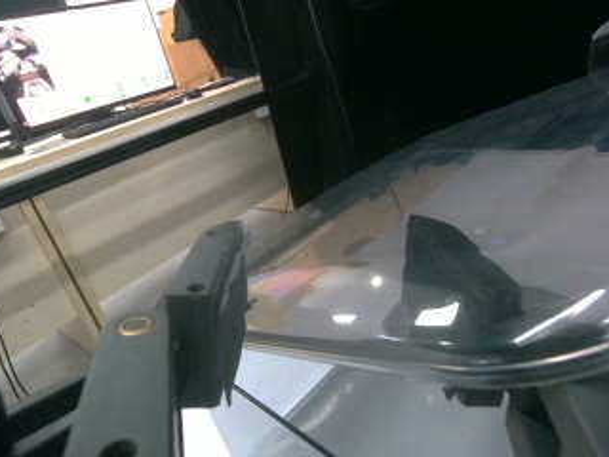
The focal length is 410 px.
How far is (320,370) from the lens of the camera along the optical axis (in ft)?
0.88

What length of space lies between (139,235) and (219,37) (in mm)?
1079

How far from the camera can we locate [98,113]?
1494mm

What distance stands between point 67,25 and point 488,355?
171.3cm

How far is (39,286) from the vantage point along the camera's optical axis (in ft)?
3.82

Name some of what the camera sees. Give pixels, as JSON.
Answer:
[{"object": "lid", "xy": [550, 212]}]

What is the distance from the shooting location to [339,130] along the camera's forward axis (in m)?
1.41

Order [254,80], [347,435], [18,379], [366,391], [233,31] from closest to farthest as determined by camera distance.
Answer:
[347,435] → [366,391] → [18,379] → [254,80] → [233,31]

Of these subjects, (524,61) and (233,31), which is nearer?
(524,61)

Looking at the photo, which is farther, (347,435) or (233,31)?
(233,31)

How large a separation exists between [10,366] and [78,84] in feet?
3.13

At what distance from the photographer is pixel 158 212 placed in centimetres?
142.9

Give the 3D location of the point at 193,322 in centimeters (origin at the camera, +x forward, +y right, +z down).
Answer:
(7.6, -2.1, 1.8)

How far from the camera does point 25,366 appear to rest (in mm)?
1378

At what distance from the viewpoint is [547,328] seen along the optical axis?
67mm

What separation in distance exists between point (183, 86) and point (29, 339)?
1216 millimetres

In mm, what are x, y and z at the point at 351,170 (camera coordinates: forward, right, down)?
(1474, 162, -206)

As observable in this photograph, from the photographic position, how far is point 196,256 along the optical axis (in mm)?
93
